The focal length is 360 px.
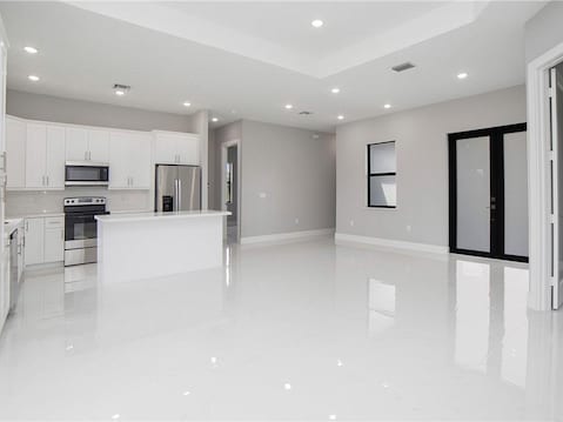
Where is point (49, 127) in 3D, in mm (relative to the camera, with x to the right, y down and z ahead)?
(-3726, -1342, 5747)

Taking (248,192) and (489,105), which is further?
(248,192)

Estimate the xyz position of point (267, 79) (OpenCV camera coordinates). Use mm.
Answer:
(-214, -1983, 5391)

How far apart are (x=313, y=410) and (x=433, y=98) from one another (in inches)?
240

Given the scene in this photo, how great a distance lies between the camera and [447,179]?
22.0 feet

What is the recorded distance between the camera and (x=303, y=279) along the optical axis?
4801mm

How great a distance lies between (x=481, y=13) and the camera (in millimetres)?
3445

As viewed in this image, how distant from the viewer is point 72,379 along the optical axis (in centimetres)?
220

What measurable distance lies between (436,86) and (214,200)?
5729mm

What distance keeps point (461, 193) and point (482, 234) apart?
32.9 inches

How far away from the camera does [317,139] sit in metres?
9.74

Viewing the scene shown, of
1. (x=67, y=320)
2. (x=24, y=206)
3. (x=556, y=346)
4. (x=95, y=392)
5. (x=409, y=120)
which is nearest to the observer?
(x=95, y=392)

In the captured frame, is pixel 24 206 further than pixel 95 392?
Yes

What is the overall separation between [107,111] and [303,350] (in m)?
6.22

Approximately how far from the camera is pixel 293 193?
9.16 meters

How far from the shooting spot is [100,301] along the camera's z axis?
3791 mm

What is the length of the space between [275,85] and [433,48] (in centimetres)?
238

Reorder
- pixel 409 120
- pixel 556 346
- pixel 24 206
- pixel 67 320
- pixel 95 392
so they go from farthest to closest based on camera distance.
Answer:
1. pixel 409 120
2. pixel 24 206
3. pixel 67 320
4. pixel 556 346
5. pixel 95 392

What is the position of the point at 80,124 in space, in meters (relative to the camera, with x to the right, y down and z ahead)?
(-3.68, -1.59, 6.54)

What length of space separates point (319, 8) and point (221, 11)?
105 centimetres

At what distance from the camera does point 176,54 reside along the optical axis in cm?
442

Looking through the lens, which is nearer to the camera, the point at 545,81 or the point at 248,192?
the point at 545,81

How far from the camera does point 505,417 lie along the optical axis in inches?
71.0
